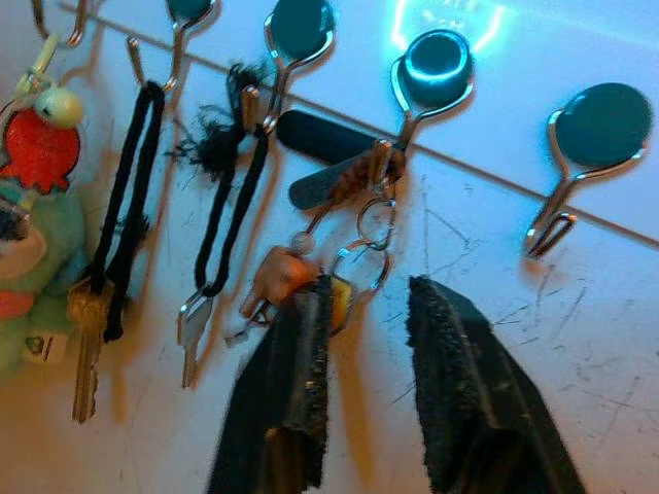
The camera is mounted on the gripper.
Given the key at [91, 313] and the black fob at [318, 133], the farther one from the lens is the key.
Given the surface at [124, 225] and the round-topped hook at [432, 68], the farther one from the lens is the surface at [124, 225].
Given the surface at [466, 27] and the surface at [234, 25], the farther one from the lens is the surface at [234, 25].
